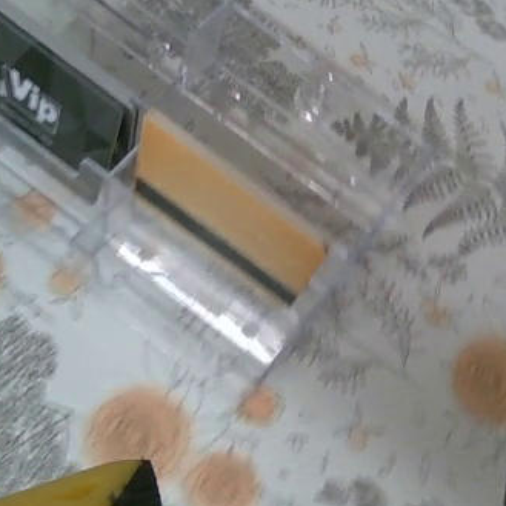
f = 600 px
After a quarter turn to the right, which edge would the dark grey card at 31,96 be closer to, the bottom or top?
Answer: top
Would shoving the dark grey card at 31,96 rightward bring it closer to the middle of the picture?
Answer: yes
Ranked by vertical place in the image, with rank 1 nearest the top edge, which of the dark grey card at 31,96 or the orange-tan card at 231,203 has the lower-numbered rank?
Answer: the dark grey card
